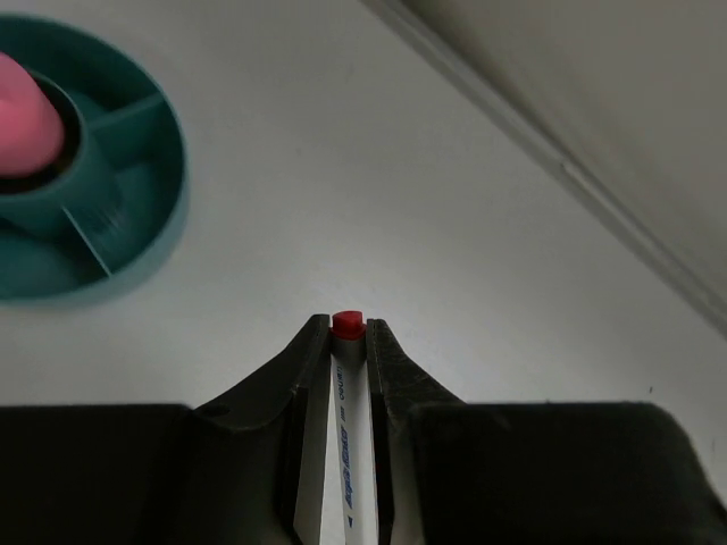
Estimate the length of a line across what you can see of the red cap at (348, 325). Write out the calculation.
True size ≈ 1.0 cm
Endpoints: (348, 311), (348, 340)
Apparent size = 340 - 311 = 29 px
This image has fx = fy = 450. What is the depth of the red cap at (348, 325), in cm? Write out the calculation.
Depth = focal length * true size / apparent size = 450 * 1.0 / 29 = 15.5 cm
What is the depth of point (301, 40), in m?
0.379
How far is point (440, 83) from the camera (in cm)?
42.1
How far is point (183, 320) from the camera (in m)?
0.316
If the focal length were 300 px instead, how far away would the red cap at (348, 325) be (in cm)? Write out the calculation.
Depth = focal length * true size / apparent size = 300 * 1.0 / 29 = 10.3 cm
